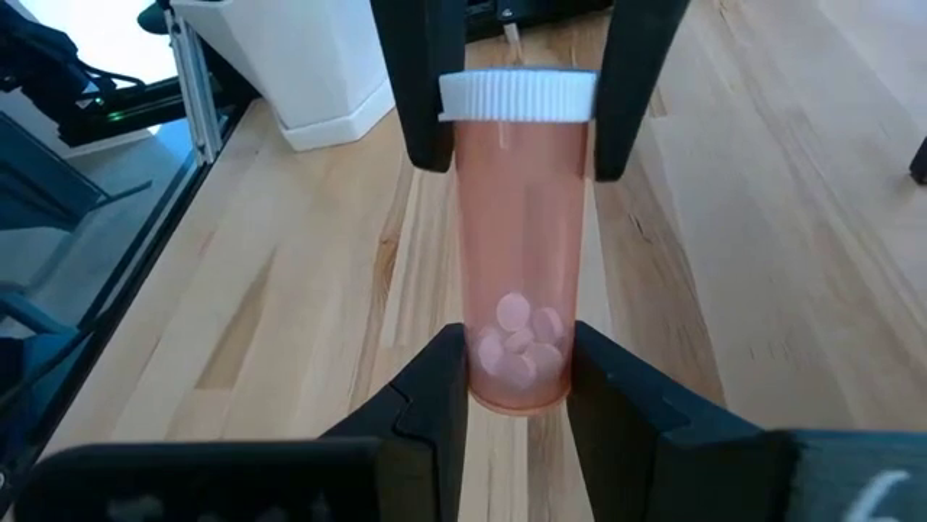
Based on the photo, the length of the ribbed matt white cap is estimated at 0.026 meters.
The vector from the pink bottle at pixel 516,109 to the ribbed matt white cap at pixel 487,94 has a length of 0.005 meters.
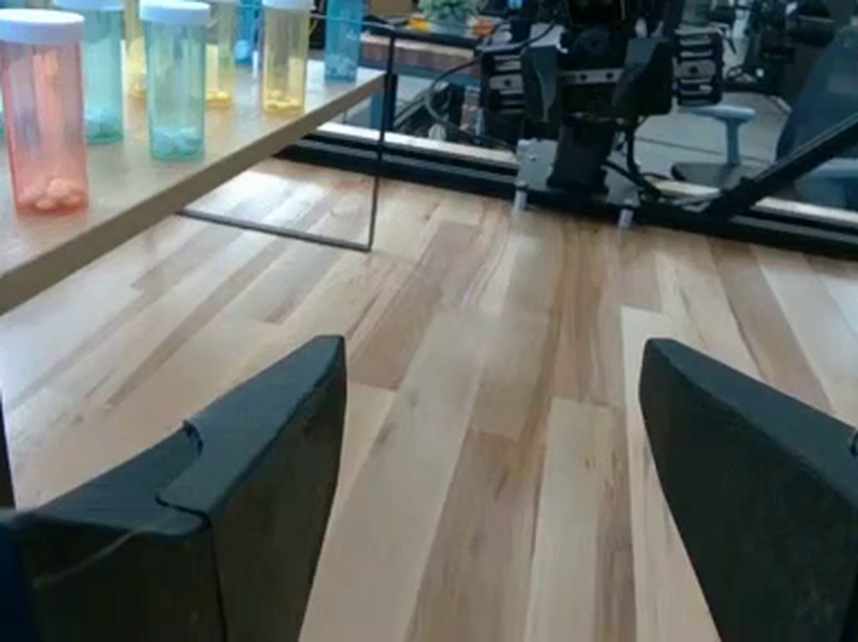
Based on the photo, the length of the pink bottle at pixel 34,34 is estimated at 0.061 meters.
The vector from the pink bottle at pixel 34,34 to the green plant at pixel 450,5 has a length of 1.811 meters.
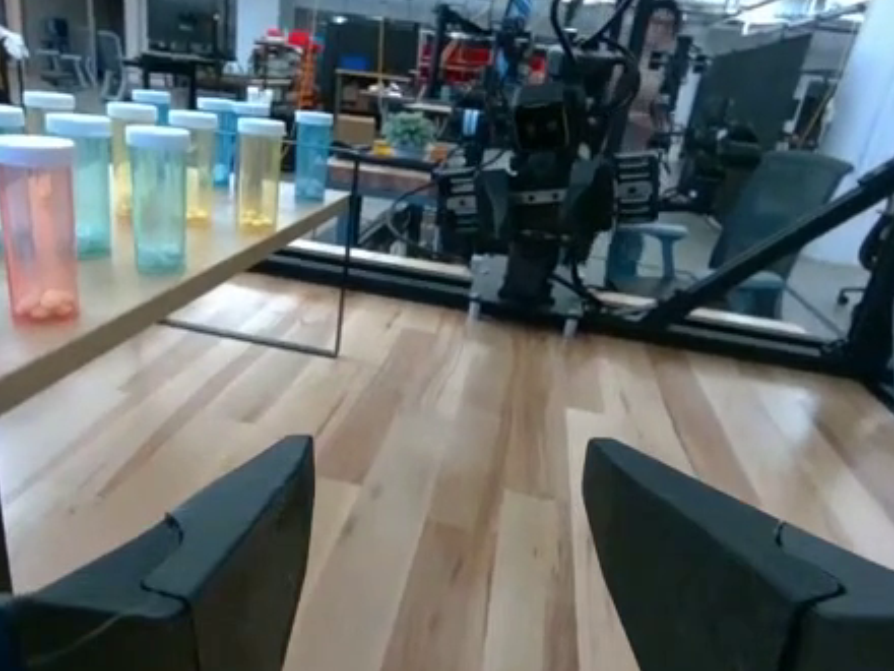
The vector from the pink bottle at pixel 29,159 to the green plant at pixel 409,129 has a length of 1.819 meters.
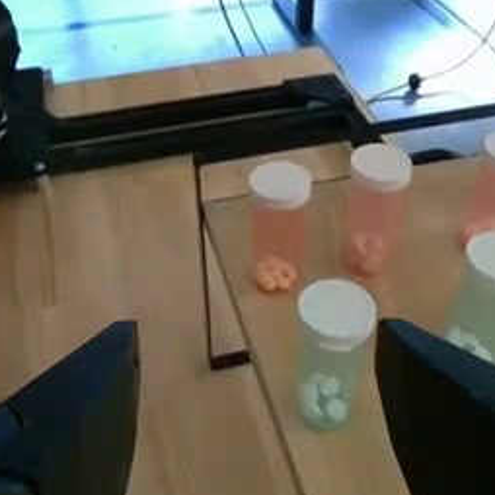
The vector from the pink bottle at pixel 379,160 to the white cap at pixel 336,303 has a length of 0.088 meters.
